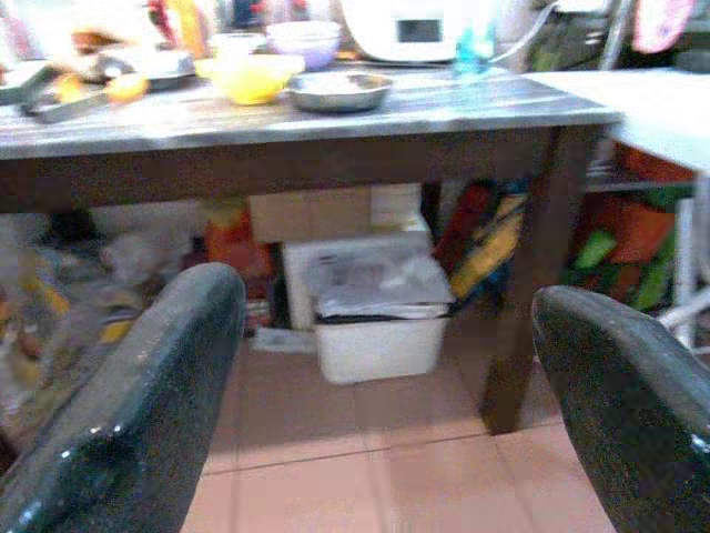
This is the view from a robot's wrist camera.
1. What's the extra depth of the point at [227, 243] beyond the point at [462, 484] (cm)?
24.1 cm
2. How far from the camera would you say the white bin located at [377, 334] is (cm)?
103.9 cm
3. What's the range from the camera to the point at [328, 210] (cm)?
113.8 cm
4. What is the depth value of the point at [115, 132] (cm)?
53.5 cm
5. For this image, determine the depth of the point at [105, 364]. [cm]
6.5 cm
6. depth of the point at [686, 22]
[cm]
86.1 cm
